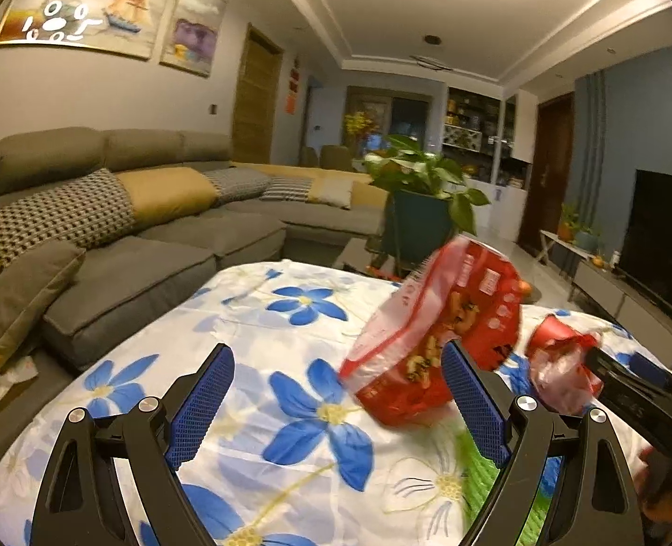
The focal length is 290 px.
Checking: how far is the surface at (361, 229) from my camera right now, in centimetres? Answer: 152.8
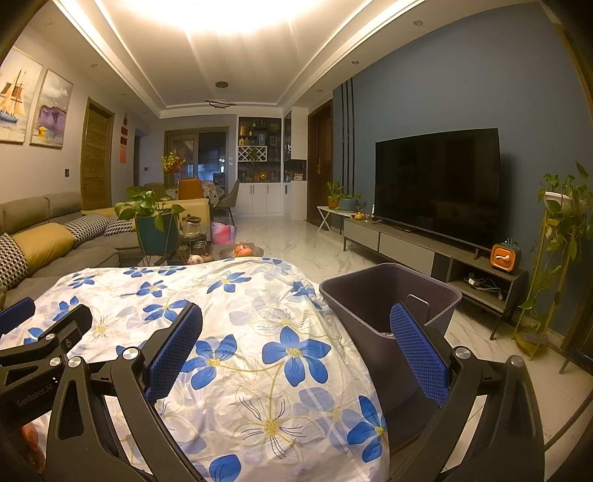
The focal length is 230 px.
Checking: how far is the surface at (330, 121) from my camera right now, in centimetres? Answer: 356.1
